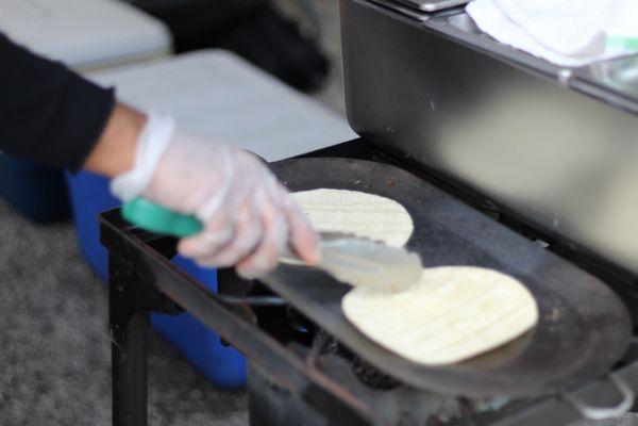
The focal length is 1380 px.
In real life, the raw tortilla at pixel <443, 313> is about 16 cm long.
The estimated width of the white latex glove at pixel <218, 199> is 10 cm.
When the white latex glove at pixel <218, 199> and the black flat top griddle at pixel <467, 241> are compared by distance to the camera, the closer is the white latex glove.
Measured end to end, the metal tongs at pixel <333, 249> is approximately 27 cm.
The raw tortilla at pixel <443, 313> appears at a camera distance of 121 cm.
